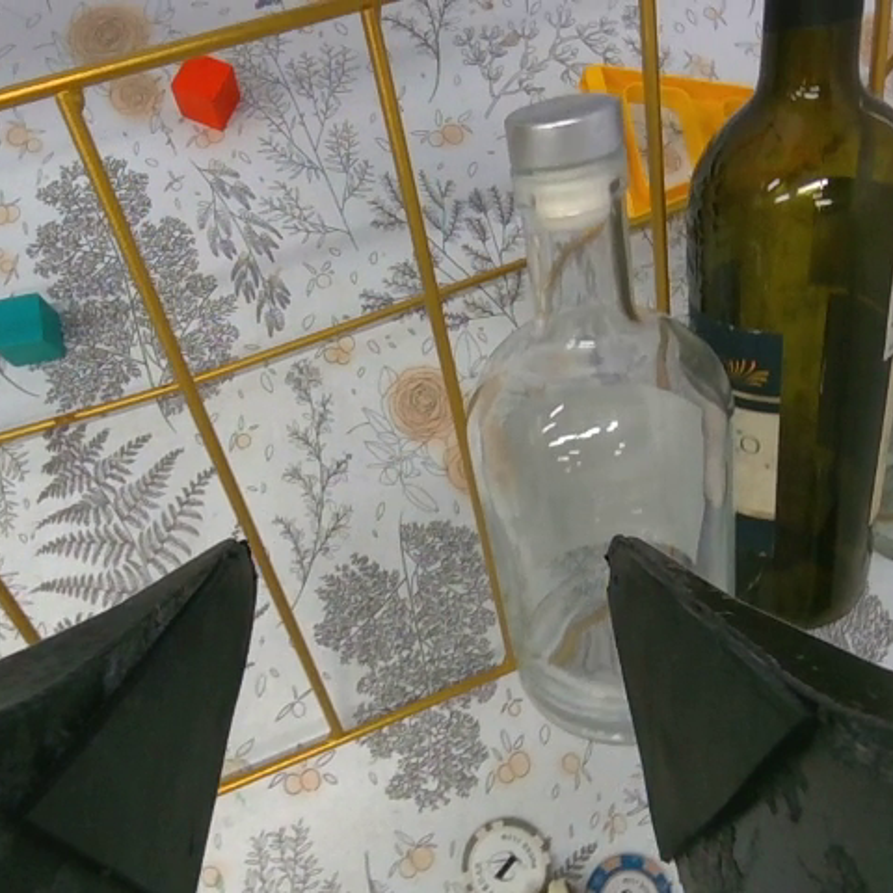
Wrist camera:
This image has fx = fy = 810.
<question>If a sheet slid horizontally across the camera's lens and covered the grey cap seen at [566, 129] before the wine bottle seen at [806, 190], which side did it come in from, right or left?</question>
<answer>left</answer>
<question>Starting at the grey cap seen at [566, 129] in the picture, which horizontal direction leads away from the wine bottle seen at [806, 190], right or left?</question>
<answer>left</answer>
